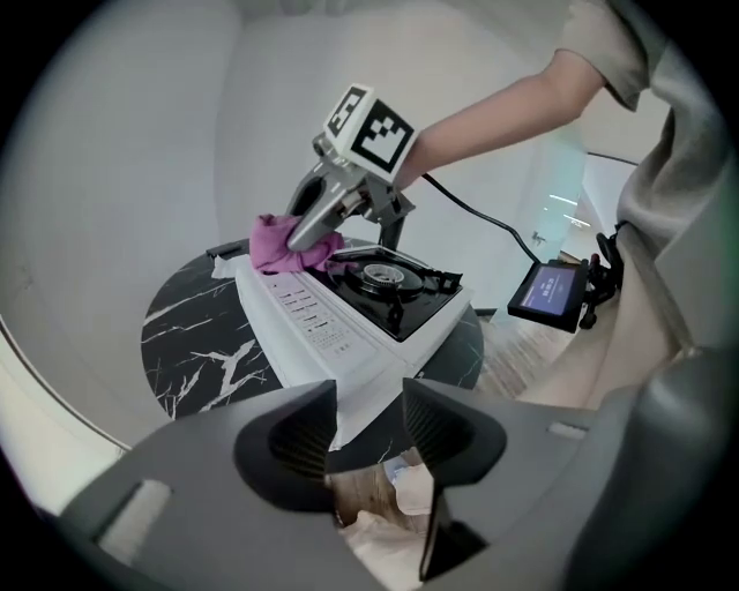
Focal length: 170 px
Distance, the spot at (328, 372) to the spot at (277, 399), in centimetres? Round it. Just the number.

5

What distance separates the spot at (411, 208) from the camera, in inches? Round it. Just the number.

9

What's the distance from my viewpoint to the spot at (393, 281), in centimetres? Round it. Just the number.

27

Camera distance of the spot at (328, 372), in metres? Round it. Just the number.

0.12

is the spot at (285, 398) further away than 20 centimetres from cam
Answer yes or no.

no

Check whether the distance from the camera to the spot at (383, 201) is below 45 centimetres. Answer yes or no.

yes

